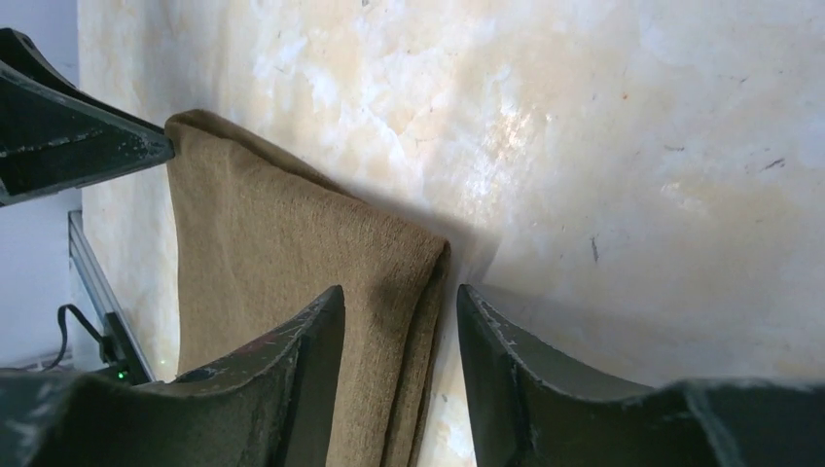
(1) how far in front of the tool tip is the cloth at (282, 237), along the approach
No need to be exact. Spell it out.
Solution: Five centimetres
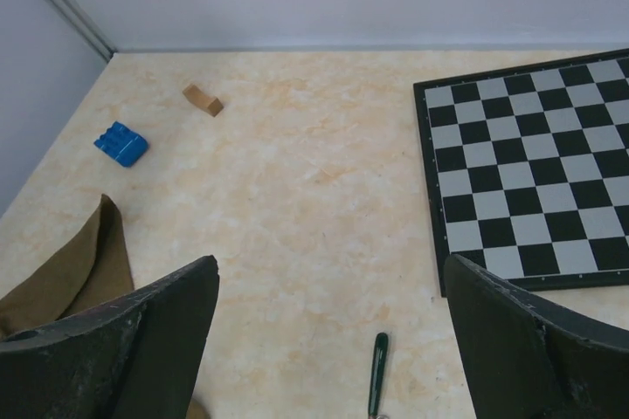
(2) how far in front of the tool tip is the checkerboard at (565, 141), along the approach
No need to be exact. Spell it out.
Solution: Twenty-eight centimetres
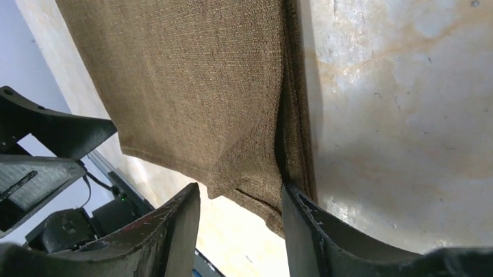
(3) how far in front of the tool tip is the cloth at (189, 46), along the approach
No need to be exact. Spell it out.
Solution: Six centimetres
